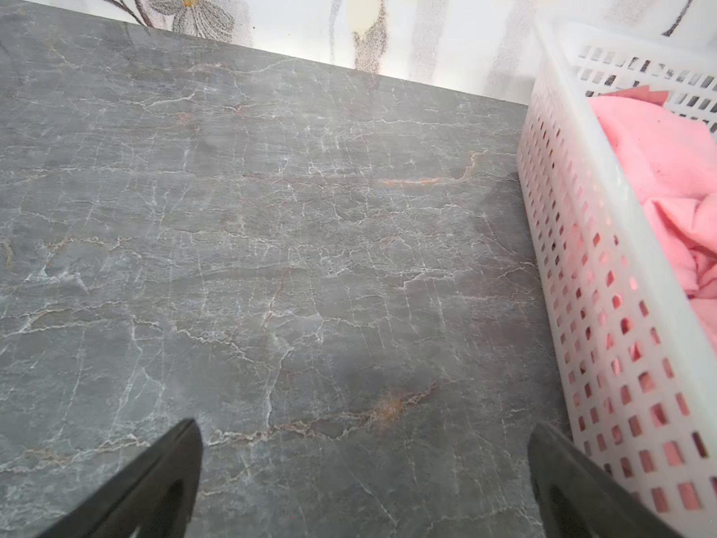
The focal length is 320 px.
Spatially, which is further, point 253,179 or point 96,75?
point 96,75

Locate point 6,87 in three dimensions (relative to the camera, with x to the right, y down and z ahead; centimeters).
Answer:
(-31.9, -15.3, 29.1)

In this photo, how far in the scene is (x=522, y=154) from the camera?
285 millimetres

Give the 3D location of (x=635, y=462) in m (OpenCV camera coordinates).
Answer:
(0.114, 0.074, 0.134)

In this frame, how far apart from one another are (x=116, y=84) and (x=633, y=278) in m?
0.431

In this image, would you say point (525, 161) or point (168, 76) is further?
point (168, 76)

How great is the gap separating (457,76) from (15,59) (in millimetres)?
469

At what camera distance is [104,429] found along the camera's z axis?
15.6cm

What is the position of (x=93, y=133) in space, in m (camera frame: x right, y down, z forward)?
(-0.222, -0.106, 0.269)

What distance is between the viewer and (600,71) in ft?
0.846

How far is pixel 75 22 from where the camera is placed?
1.234ft

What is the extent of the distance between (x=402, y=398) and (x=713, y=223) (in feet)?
0.591

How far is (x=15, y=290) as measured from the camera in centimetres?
18.7

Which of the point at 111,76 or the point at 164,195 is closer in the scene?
the point at 164,195

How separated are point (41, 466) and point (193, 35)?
0.420 m

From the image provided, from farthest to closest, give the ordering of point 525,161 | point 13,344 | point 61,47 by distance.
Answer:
point 61,47 > point 525,161 > point 13,344

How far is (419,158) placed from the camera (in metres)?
0.299

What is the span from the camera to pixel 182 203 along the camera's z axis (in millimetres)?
237

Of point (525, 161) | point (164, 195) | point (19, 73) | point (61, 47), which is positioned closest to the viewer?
point (164, 195)

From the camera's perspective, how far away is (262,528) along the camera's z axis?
144mm

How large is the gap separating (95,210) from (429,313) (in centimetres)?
23.7

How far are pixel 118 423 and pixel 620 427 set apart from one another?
0.229 m

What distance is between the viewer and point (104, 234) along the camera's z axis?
214mm
